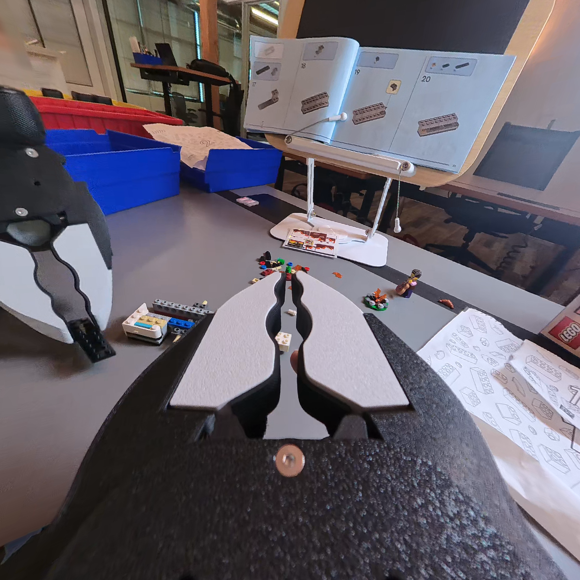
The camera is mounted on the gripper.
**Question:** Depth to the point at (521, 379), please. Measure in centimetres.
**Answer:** It's 25.5 cm away.

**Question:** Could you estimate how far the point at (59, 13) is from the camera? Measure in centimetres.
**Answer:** 485.8 cm, roughly.

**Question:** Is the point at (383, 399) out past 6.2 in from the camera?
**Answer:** No.

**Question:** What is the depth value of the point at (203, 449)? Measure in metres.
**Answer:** Depth: 0.051 m.

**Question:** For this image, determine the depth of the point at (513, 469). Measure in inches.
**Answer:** Roughly 6.9 in from the viewpoint.

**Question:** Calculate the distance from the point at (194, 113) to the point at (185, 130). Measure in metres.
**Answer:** Close to 5.578 m.

